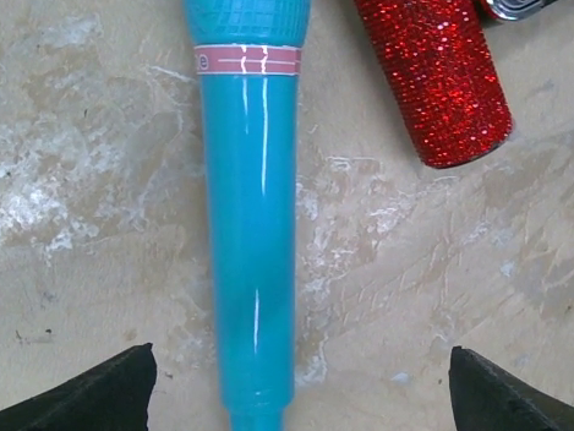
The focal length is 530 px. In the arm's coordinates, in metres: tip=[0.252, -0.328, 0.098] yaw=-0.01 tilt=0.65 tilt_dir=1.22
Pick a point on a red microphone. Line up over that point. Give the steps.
Red microphone: at (417, 11)
Going straight down, the gripper lands at: (271, 302)
Offset right in the image ≈ 0.052 m
Offset up in the image ≈ 0.106 m
Image right, in the arm's axes = (cos(yaw), sin(yaw)) = (cos(-0.01), sin(-0.01)) = (1.000, -0.010)
Image up, in the arm's axes = (-sin(yaw), cos(yaw)) = (0.010, 1.000)
Move = offset right * image right + offset up * image up = 0.052 * (1.000, -0.010) + 0.106 * (0.010, 1.000) = (0.053, 0.105) m
New position = tip + move = (0.252, -0.328) + (0.053, 0.105) = (0.305, -0.223) m
Distance to move = sqrt(0.053^2 + 0.105^2) = 0.118 m
Lined up before the move (within 0.02 m)? 0.118 >= 0.02, so no
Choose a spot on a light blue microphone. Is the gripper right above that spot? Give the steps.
Light blue microphone: at (247, 10)
Going straight down, the gripper lands at: (271, 302)
Offset right in the image ≈ -0.008 m
Offset up in the image ≈ 0.100 m
Image right, in the arm's axes = (cos(yaw), sin(yaw)) = (cos(-0.01), sin(-0.01)) = (1.000, -0.010)
Image up, in the arm's axes = (-sin(yaw), cos(yaw)) = (0.010, 1.000)
Move = offset right * image right + offset up * image up = -0.008 * (1.000, -0.010) + 0.100 * (0.010, 1.000) = (-0.007, 0.100) m
New position = tip + move = (0.252, -0.328) + (-0.007, 0.100) = (0.245, -0.228) m
Distance to move = sqrt((-0.007)^2 + 0.100^2) = 0.100 m
Lined up (within 0.02 m)? 0.100 >= 0.02, so no
